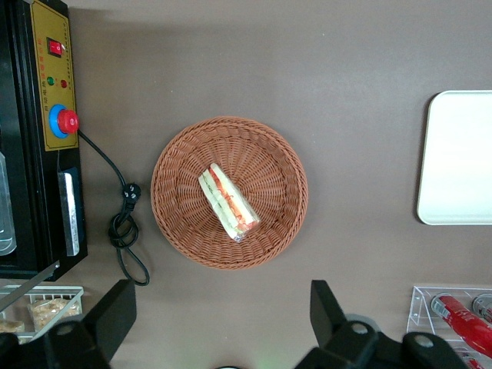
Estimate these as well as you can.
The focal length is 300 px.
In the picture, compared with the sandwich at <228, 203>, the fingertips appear lower.
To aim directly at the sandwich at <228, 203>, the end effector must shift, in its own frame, down.
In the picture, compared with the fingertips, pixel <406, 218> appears higher.
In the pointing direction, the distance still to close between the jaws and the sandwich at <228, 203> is 350 millimetres.
